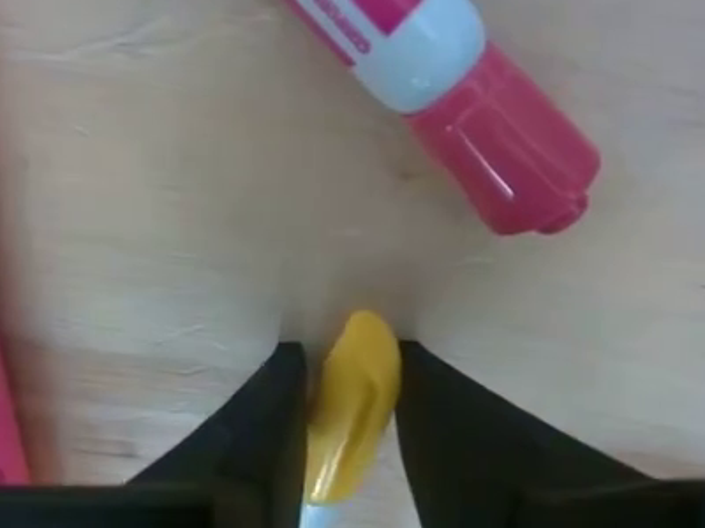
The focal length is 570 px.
[INFO] farther object (the surface at [355, 340] | the surface at [39, 69]): the surface at [355, 340]
[INFO] range to the surface at [358, 382]: 97 mm
